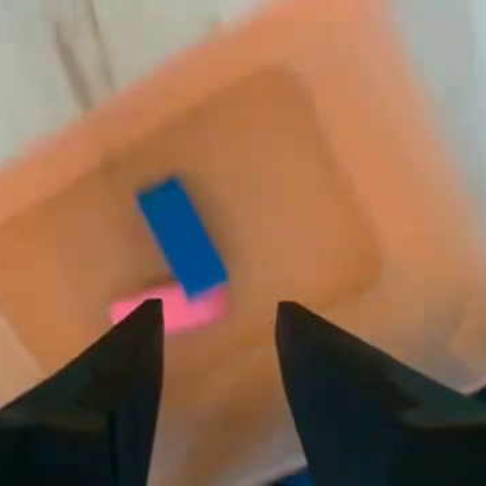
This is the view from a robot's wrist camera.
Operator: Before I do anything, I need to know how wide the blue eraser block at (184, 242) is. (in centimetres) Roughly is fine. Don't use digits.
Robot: Two centimetres.
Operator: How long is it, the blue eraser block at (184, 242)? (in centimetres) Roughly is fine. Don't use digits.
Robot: Five centimetres.
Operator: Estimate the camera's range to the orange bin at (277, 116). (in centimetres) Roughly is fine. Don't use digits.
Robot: Seventeen centimetres.
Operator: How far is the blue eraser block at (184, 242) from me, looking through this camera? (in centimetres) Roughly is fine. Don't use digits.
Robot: Eighteen centimetres.
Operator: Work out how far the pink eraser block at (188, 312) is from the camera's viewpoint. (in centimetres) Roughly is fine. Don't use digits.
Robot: Twenty centimetres.
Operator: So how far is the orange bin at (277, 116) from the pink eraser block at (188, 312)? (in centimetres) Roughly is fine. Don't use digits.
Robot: Nine centimetres.
